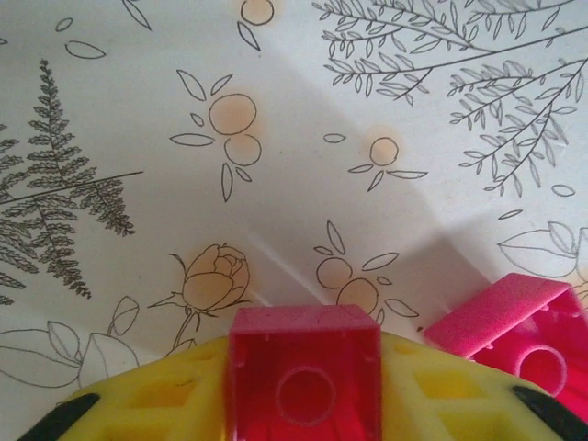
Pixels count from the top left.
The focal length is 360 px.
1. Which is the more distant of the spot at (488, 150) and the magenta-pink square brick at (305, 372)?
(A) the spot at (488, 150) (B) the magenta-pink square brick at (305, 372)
A
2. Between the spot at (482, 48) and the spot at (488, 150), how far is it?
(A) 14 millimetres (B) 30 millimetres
B
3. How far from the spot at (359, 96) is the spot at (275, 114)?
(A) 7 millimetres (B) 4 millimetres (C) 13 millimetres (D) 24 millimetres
D
